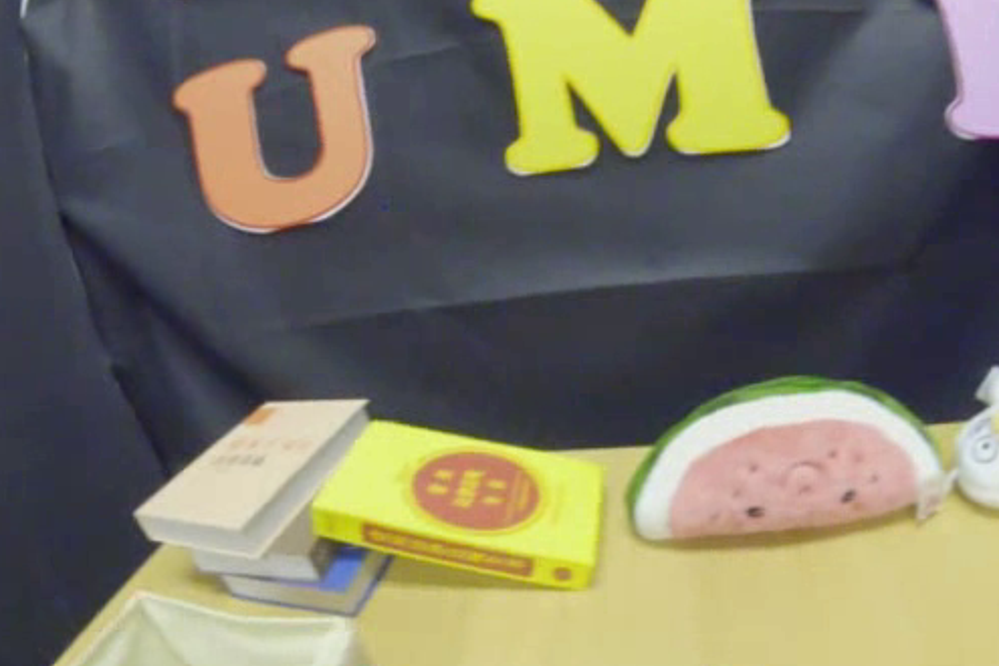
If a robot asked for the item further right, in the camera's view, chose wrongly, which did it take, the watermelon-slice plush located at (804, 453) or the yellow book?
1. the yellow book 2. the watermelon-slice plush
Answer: 1
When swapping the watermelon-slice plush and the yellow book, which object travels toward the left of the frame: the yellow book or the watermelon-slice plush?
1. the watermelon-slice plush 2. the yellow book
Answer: 1
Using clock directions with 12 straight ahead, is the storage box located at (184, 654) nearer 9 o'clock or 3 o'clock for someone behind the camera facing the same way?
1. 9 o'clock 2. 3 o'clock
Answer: 1
